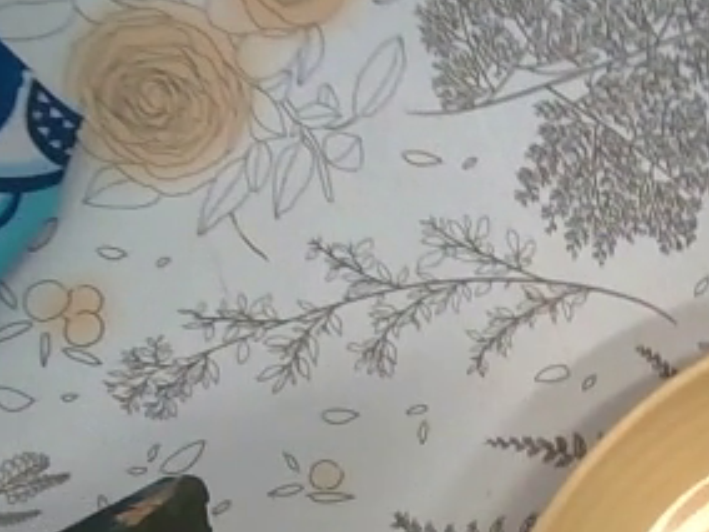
Q: Between the surface at (528, 453) and the surface at (235, 16), what's the distance, in m? Leave out the unit.
A: 0.12
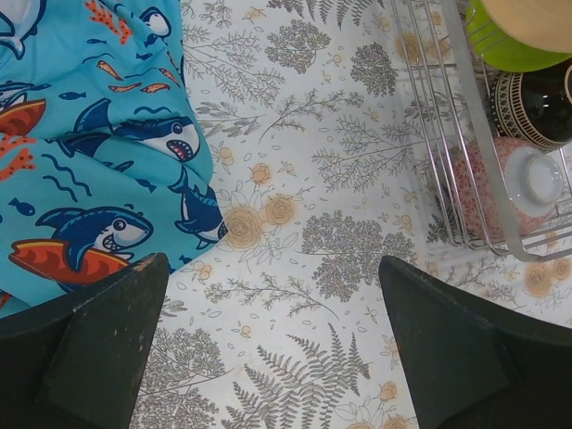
Q: Between the surface at (4, 407) and the surface at (306, 234), what's the distance, in m? Leave out the unit.
A: 0.30
